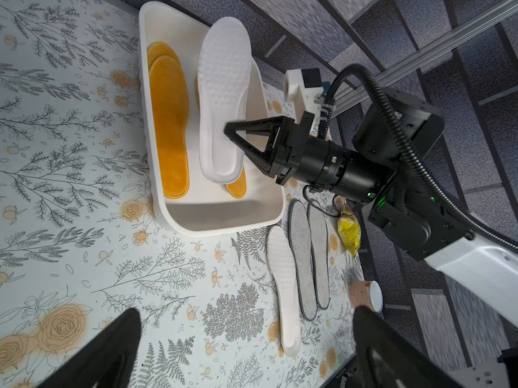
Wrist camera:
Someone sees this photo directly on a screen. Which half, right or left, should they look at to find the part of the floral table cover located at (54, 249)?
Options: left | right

left

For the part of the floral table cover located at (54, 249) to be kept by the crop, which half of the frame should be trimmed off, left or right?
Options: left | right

right

